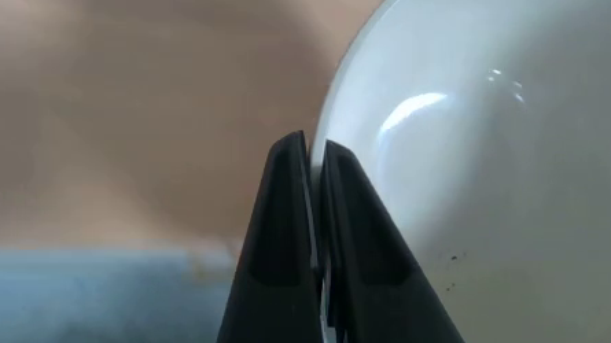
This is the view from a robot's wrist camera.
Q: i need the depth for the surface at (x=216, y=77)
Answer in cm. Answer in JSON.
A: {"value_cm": 21.0}
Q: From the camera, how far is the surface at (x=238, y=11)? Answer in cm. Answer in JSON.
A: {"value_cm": 22.8}
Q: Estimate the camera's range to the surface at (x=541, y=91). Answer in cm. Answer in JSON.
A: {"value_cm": 16.6}
